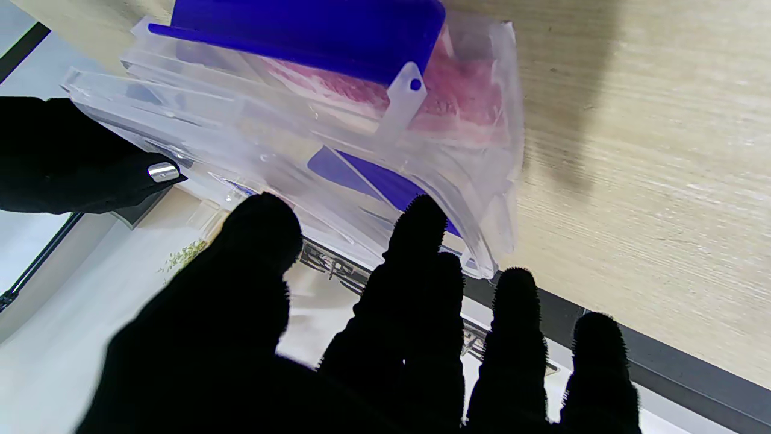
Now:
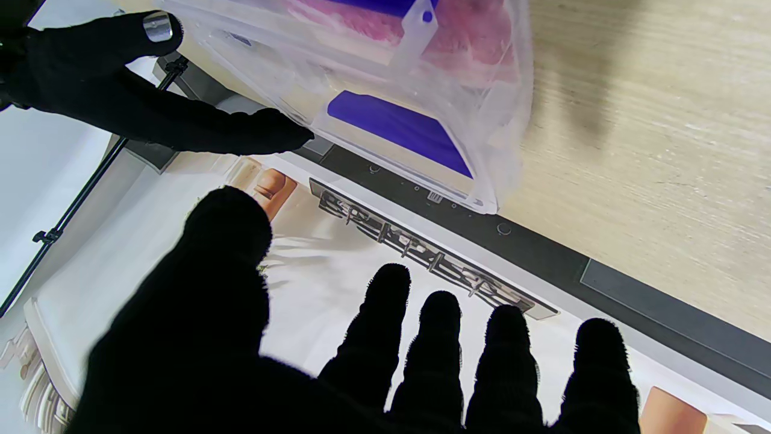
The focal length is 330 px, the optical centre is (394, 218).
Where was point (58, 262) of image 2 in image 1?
[10, 328]
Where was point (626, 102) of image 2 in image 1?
[623, 162]
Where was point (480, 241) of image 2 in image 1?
[470, 293]
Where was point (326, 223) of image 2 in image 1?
[307, 279]
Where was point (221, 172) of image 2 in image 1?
[198, 226]
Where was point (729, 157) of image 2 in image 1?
[735, 216]
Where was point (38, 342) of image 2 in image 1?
out of view
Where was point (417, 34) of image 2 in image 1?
[404, 102]
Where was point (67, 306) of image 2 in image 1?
[14, 380]
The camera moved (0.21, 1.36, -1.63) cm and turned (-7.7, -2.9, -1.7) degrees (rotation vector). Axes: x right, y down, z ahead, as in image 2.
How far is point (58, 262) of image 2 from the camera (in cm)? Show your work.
Match in image 1: (10, 328)
Lens distortion: too large to triangulate
Depth by eye ~ 90.9 cm
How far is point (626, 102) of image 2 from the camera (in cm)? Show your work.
Match in image 1: (623, 162)
Lens distortion: small
Corrected for the turn = (623, 162) rotated by (7.7, 2.9, 1.7) degrees = (659, 120)
Shift in x = 659 - 626 = 33 px
Pixels from centre = 659 - 394 = 265 px
Depth = (focal length * move right - pixels from centre * move ahead) / shift = (330 * 0.21 - 265 * (-1.63)) / 33 = (69.3 - (-431.95)) / 33 = 501.25 / 33 = 15.2 cm
